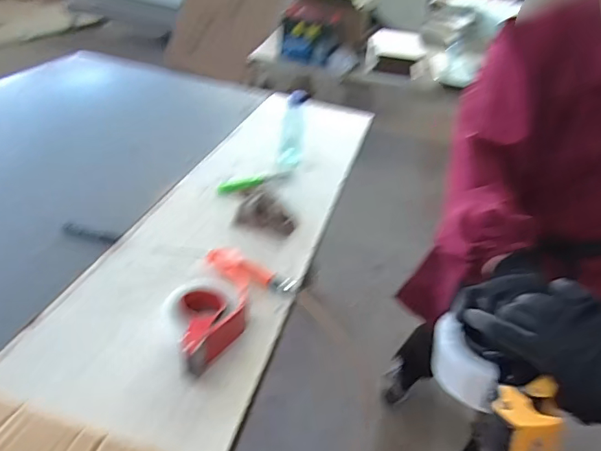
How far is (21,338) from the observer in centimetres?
75.9

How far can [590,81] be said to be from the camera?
0.730 metres

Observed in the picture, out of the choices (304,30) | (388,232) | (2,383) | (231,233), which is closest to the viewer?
(2,383)

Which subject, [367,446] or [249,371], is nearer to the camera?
[249,371]

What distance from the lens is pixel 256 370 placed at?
758 mm

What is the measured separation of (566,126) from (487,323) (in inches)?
19.95

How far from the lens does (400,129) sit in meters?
2.416

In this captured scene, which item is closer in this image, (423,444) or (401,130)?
(423,444)

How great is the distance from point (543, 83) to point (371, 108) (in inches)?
68.42

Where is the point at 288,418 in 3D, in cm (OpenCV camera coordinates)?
(-3.5, 56.6, 136.0)

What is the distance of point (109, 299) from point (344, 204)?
144.5 cm

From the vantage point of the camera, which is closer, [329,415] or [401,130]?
[329,415]

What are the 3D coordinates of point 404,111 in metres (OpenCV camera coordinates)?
(0.543, -0.597, 2.428)

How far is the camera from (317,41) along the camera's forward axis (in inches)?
107.06

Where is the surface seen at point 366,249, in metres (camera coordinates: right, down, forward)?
(0.314, 0.115, 2.198)

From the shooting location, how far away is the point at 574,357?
14.75 inches

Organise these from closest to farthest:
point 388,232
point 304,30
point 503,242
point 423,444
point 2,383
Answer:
1. point 503,242
2. point 2,383
3. point 423,444
4. point 388,232
5. point 304,30

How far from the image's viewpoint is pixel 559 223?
0.869 meters

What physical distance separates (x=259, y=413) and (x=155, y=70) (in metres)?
1.645

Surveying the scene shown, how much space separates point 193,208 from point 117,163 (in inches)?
12.17

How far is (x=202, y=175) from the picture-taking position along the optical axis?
127.3 centimetres

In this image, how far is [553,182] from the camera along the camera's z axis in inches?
32.91

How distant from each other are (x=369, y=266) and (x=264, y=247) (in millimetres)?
1236
